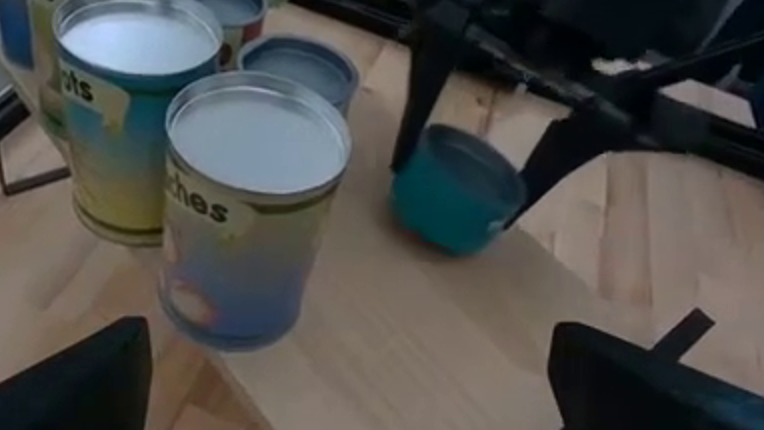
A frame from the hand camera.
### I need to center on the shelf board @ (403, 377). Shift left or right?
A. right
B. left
A. right

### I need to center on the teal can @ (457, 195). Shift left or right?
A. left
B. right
B. right

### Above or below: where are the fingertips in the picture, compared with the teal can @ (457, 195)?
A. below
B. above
A. below

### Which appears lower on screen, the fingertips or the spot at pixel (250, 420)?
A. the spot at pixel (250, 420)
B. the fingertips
A. the spot at pixel (250, 420)

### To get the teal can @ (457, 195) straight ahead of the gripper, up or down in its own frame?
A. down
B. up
A. down

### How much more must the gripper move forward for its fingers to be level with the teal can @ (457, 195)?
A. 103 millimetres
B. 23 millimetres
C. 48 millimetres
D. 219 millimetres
D. 219 millimetres

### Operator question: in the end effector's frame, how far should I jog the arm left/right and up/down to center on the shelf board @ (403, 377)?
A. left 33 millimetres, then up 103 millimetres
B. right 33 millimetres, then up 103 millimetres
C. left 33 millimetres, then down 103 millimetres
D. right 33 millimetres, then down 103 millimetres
D. right 33 millimetres, then down 103 millimetres

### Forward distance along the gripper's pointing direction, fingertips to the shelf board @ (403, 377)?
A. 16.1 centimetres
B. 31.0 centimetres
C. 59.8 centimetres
A. 16.1 centimetres

